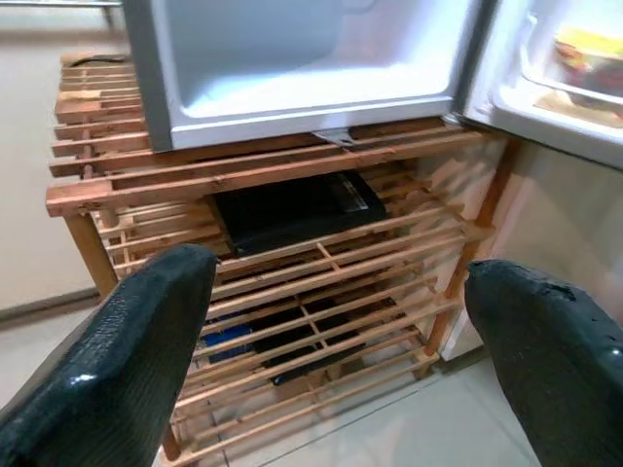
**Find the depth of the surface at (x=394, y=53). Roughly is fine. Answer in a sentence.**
Its depth is about 58 centimetres.

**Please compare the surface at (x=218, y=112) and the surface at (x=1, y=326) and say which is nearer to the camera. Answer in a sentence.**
The surface at (x=218, y=112) is closer to the camera.

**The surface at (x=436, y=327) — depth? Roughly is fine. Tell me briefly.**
Roughly 86 centimetres from the viewpoint.

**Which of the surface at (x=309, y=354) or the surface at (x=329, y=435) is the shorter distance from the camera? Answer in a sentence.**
The surface at (x=309, y=354) is the nearer one.

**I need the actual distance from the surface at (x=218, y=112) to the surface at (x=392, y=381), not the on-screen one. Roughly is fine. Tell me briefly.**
Straight line: 76 centimetres.

